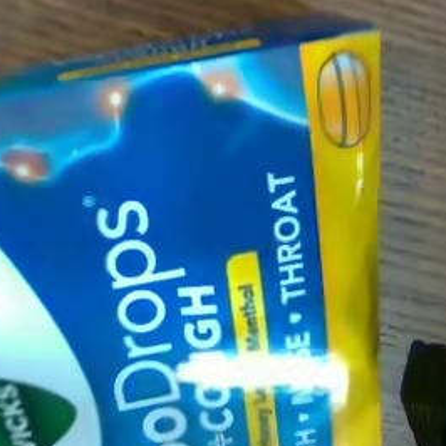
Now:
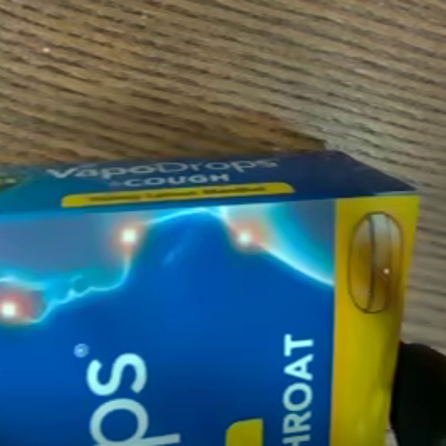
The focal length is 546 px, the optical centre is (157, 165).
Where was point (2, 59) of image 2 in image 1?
out of view
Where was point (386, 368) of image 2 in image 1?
moved
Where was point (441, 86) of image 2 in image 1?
out of view
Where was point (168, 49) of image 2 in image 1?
out of view
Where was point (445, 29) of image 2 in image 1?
out of view
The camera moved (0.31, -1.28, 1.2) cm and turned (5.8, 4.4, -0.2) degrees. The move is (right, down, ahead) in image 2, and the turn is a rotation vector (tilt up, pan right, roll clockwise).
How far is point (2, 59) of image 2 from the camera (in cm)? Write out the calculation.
In image 1: out of view, so can't triangulate
Depth ≈ 8.9 cm
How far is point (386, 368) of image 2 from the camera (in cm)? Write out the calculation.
In image 1: it moved, so can't triangulate
Depth ≈ 7.6 cm
